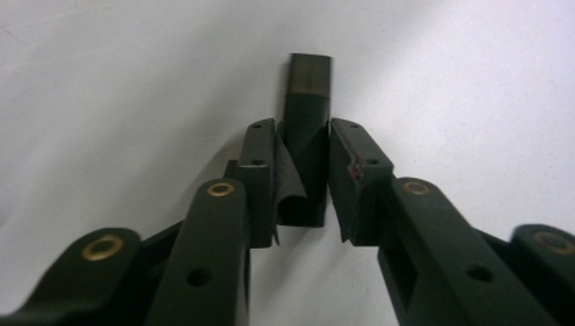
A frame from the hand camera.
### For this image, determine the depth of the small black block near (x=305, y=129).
0.094 m

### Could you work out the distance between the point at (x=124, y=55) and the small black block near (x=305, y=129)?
0.074 m

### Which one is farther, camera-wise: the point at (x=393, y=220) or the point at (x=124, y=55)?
The point at (x=124, y=55)

